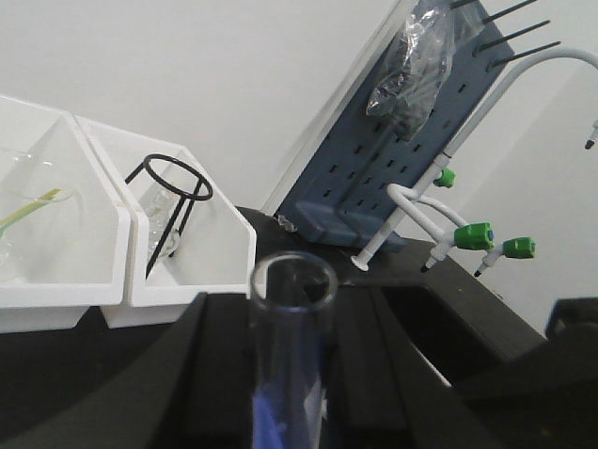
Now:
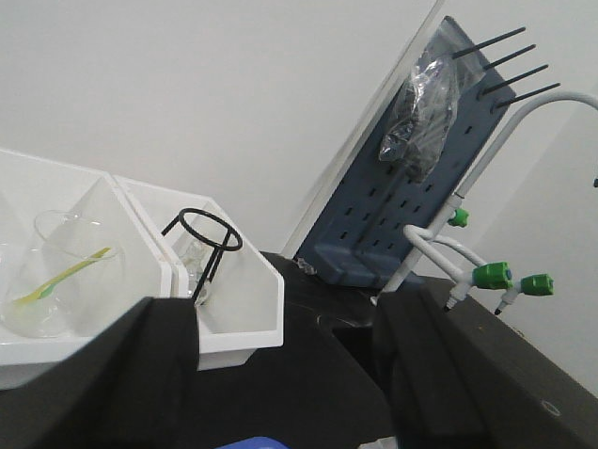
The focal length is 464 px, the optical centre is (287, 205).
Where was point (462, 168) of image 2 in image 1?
[452, 128]
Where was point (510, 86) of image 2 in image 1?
[508, 42]
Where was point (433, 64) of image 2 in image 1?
[430, 13]
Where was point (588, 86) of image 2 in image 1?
[588, 48]
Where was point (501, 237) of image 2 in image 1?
[487, 201]
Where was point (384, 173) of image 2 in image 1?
[371, 130]
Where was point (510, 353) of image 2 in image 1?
[487, 315]
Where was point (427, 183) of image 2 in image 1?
[415, 142]
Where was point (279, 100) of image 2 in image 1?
[262, 44]
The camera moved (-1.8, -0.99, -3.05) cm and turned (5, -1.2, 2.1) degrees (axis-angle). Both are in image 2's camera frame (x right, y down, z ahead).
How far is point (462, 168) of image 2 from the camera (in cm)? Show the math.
Match in image 1: (452, 128)
Lens distortion: small
Without the rotation = (452, 128) rotated by (-5, 1.2, -2.1) degrees = (459, 163)
Parallax in y = 163 − 168 = -5 px, too small to triangulate
Estimated depth ≈ 108.5 cm
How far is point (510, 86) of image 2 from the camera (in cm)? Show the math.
Match in image 1: (508, 42)
Lens distortion: small
Without the rotation = (508, 42) rotated by (-5, 1.2, -2.1) degrees = (509, 77)
Parallax in y = 77 − 86 = -9 px, too small to triangulate
Estimated depth ≈ 104.6 cm
